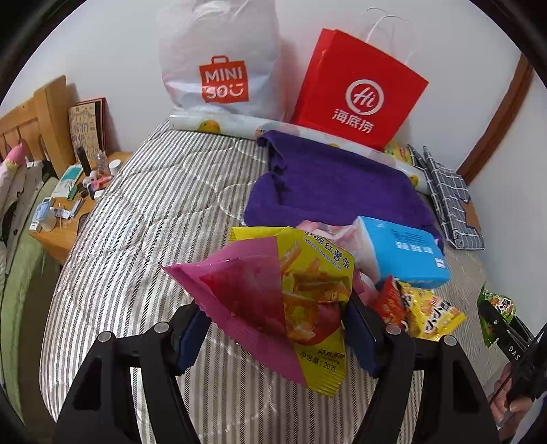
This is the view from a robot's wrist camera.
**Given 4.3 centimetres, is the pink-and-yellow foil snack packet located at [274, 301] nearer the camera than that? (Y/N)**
N

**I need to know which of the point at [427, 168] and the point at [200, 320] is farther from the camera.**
point at [427, 168]

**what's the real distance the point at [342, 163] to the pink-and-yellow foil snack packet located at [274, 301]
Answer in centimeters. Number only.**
38.6

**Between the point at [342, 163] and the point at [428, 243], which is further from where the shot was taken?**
point at [342, 163]

